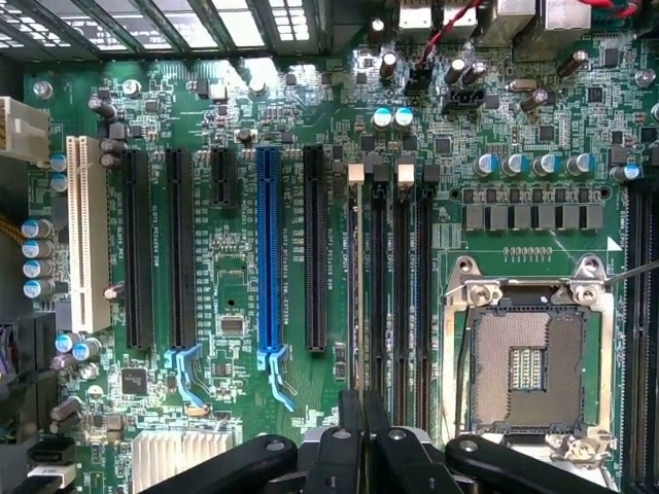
<question>Depth estimate for the ram near 357,300, please.</question>
<answer>0.182 meters</answer>
<question>is the open CPU socket near 525,361 further away than 0.076 meters from cam</question>
<answer>yep</answer>
<question>Is the point at 407,69 at less than 0.4 meters from the camera?</question>
<answer>yep</answer>
<question>What's the depth of the point at 609,445 in this frame?</question>
<answer>0.182 meters</answer>
<question>Give me the direct distance from the point at 609,445 to the open CPU socket near 525,361.</question>
<answer>0.053 meters</answer>
<question>Checking: how far is the point at 589,46 from the ram near 357,300?</question>
<answer>0.152 meters</answer>
<question>Please report the distance between the lens and the point at 634,271.</question>
<answer>0.160 meters</answer>
<question>i need the depth for the point at 96,197</question>
<answer>0.179 meters</answer>
